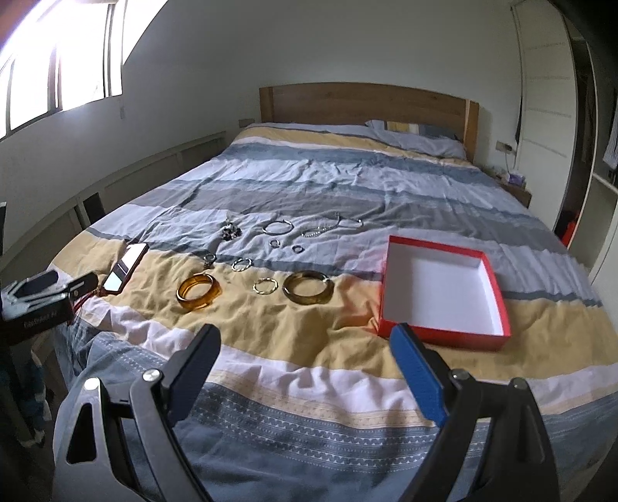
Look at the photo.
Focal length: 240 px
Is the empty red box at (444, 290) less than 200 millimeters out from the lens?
no
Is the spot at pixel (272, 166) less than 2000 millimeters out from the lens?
yes
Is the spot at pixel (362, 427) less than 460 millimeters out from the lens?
yes
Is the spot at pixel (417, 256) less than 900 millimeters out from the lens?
yes
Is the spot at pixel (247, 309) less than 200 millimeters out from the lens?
no
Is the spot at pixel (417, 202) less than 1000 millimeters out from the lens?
yes
